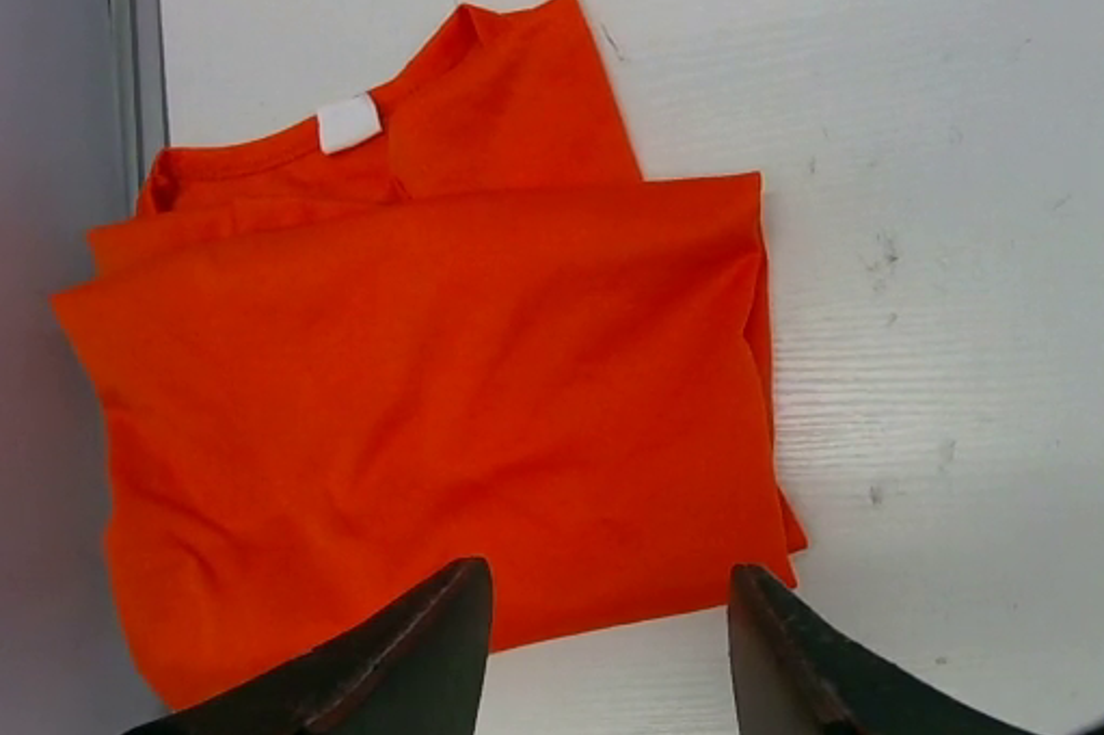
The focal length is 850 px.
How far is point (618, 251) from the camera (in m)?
0.288
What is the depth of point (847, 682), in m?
0.090
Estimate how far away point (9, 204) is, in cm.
33.1
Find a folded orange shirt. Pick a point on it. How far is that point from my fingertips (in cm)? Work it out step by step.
Where the fingertips would meet: pixel (607, 576), depth ≈ 14.9 cm
Folded orange shirt: pixel (435, 403), depth ≈ 30.3 cm
Forward = object depth - fingertip depth = 30.3 - 14.9 = 15.4 cm
Right of the fingertips ≈ -6.7 cm
Down from the fingertips ≈ -4.5 cm
Distance = √(forward² + right² + down²) = √(15.4² + (-6.7)² + (-4.5)²) = 17.4 cm
